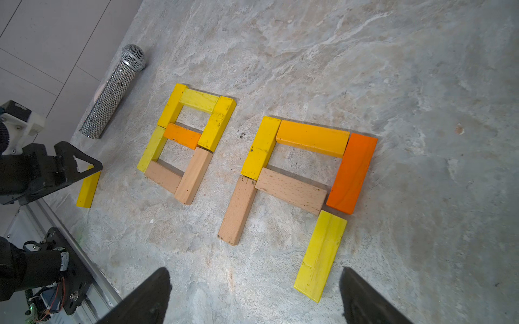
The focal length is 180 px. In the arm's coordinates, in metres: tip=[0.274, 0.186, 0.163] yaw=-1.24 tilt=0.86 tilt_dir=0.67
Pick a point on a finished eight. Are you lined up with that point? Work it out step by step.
Finished eight: at (182, 135)
Spot straight below the gripper: (296, 254)
Gap right in the image: about -0.191 m
Gap up in the image: about 0.184 m
Image right, in the arm's axes = (cos(yaw), sin(yaw)) = (cos(-1.24), sin(-1.24)) = (0.325, -0.946)
Image up, in the arm's axes = (-sin(yaw), cos(yaw)) = (0.946, 0.325)
Move = gap right * image right + gap up * image up = -0.191 * (0.325, -0.946) + 0.184 * (0.946, 0.325) = (0.112, 0.240) m
Target = tip + move = (0.274, 0.186) + (0.112, 0.240) = (0.386, 0.426) m
Length of the move = sqrt(0.112^2 + 0.240^2) = 0.265 m
Lined up (within 0.02 m)? 0.265 >= 0.02, so no
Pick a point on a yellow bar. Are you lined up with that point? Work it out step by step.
Yellow bar: at (319, 255)
Spot straight below the gripper: (296, 254)
Gap right in the image: about 0.028 m
Gap up in the image: about 0.000 m
Image right, in the arm's axes = (cos(yaw), sin(yaw)) = (cos(-1.24), sin(-1.24)) = (0.325, -0.946)
Image up, in the arm's axes = (-sin(yaw), cos(yaw)) = (0.946, 0.325)
Move = gap right * image right + gap up * image up = 0.028 * (0.325, -0.946) + 0.000 * (0.946, 0.325) = (0.009, -0.026) m
Target = tip + move = (0.274, 0.186) + (0.009, -0.026) = (0.283, 0.160) m
Length of the move = sqrt(0.009^2 + (-0.026)^2) = 0.028 m
Lined up (within 0.02 m)? 0.028 >= 0.02, so no
